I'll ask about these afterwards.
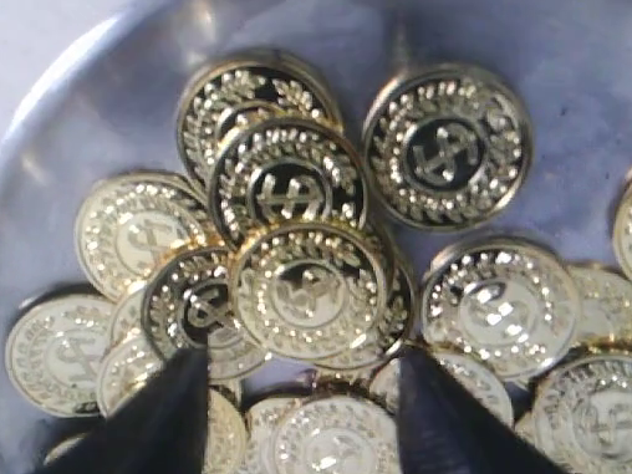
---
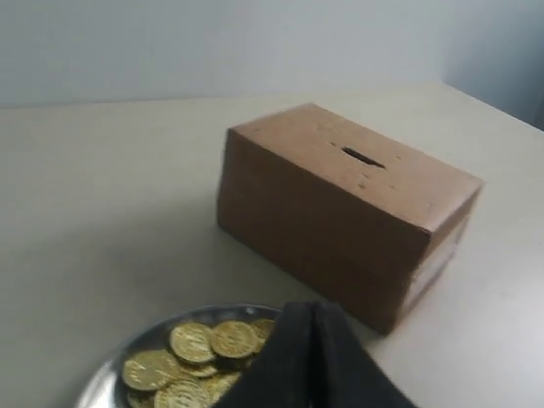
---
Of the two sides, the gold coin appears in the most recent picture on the left.
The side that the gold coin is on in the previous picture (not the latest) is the right.
